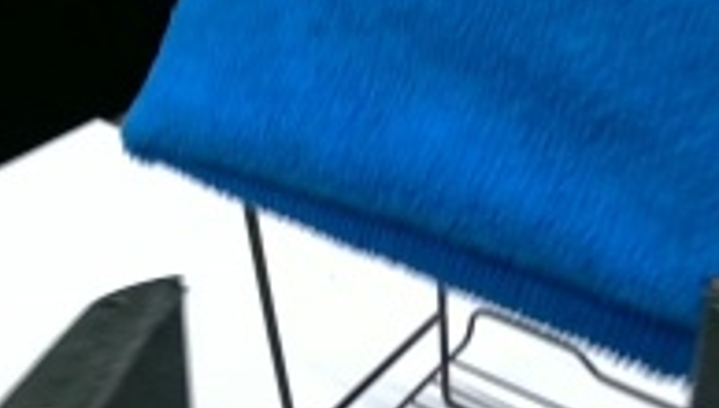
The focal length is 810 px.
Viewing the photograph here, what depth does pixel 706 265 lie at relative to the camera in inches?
4.95

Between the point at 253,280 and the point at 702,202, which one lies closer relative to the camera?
the point at 702,202

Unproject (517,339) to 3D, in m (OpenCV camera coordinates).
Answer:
(0.090, 0.077, 0.453)

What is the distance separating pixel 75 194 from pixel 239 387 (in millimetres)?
271

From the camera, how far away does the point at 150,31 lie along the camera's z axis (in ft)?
5.687

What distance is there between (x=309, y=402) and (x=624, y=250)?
316 millimetres

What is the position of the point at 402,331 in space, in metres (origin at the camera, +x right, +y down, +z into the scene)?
(0.025, 0.075, 0.467)

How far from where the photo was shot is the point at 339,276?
51.7 centimetres

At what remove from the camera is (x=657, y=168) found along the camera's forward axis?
131 millimetres

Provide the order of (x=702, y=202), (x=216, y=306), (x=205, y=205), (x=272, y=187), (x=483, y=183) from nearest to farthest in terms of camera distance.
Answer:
(x=702, y=202), (x=483, y=183), (x=272, y=187), (x=216, y=306), (x=205, y=205)

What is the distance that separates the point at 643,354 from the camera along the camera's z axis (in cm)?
13.6

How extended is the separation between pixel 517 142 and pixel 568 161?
0.034 feet

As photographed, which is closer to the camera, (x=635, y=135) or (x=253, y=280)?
(x=635, y=135)

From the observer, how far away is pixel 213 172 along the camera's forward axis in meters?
0.191

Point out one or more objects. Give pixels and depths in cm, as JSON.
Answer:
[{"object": "folded blue terry towel", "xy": [568, 109], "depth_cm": 14.0}]

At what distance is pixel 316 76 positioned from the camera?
0.566 feet

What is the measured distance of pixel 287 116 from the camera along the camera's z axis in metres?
0.176

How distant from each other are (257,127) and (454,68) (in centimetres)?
4.9
